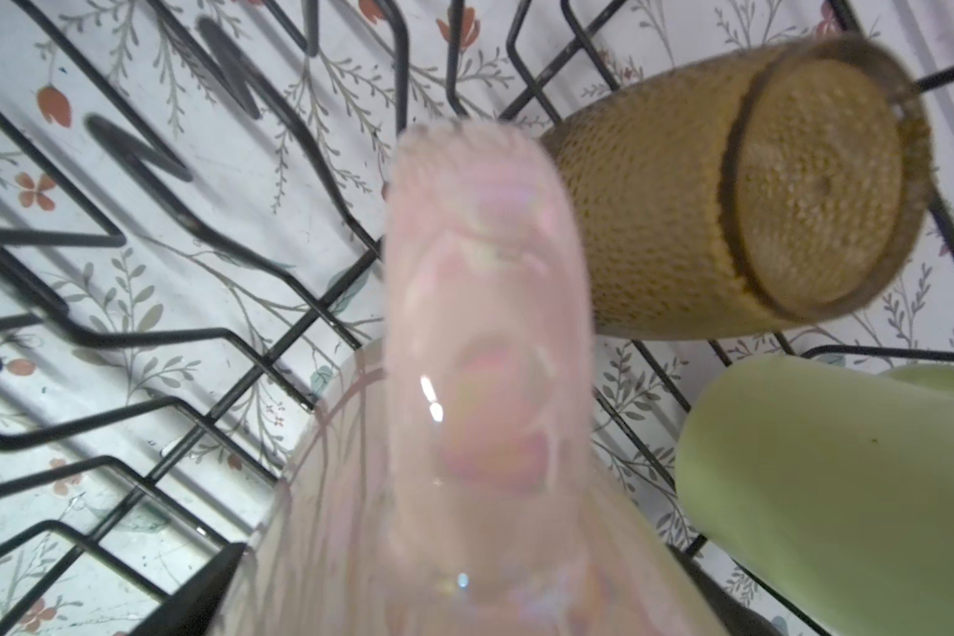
> How far forward along the gripper's pointing direction does the rack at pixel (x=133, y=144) sit relative to the gripper's fingertips (centimetres)?
9 cm
> What's the left-right separation from the fingertips to the rack (centimetres)?
11 cm left
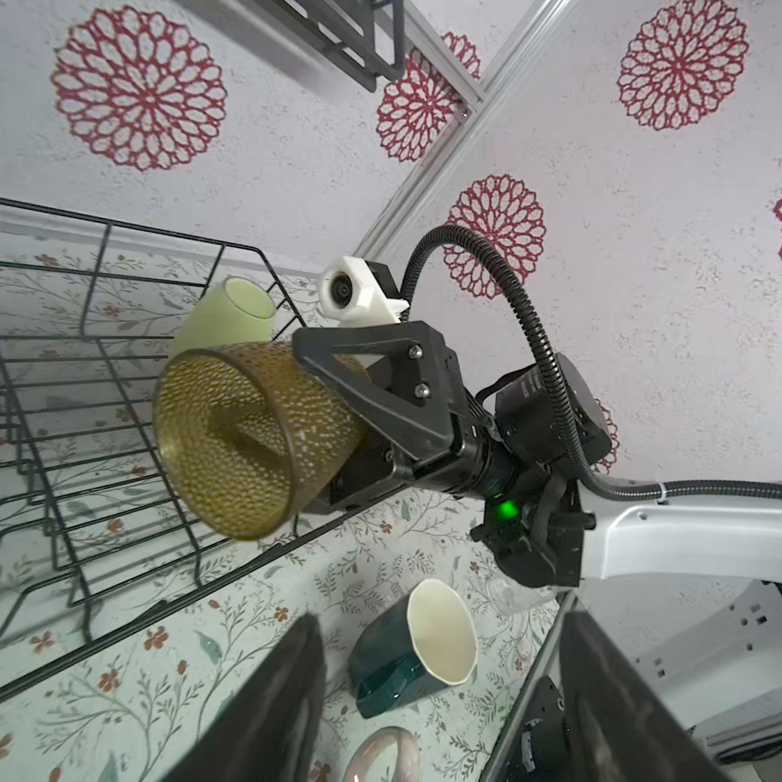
> How far forward along the gripper's pointing direction does the rack at pixel (x=27, y=522) sit relative to the gripper's fingertips (centimetres)?
19 cm
> What's the left-right separation from the fingertips to the rack at pixel (x=27, y=522) (centimetres)?
31 cm left
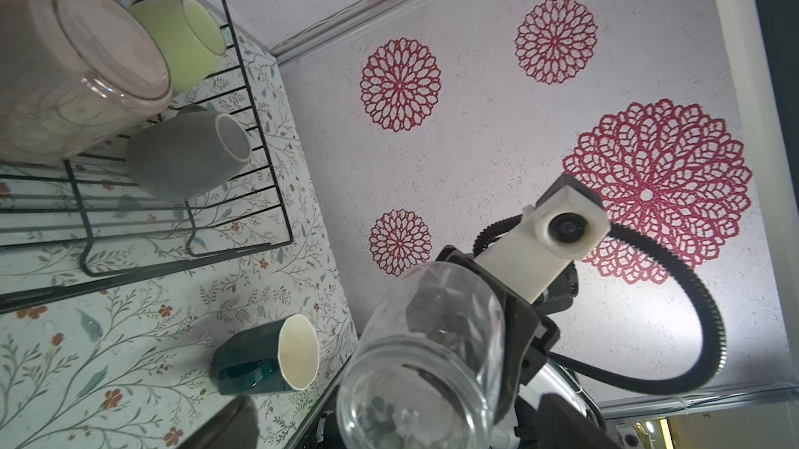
> How far forward along the gripper's pointing direction does the grey cup at pixel (x=191, y=151) sit relative to the gripper's fingertips (centimetres)?
26 cm
> What's the left-right separation from the fingertips to the grey cup at pixel (x=191, y=151) (centimetres)?
21 cm left
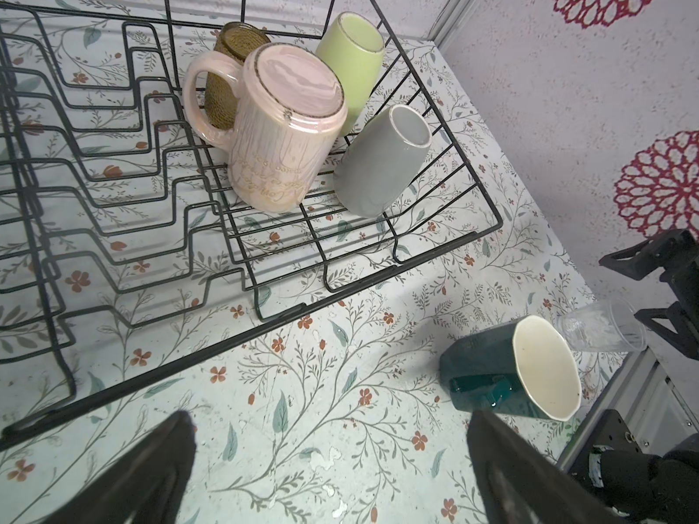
> How far forward along the gripper's pointing direction does the grey cup sit relative to the gripper's fingertips (centimetres)?
25 cm
> What's the left-right separation from the fingertips to the rack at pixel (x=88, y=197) (centimetres)?
22 cm left
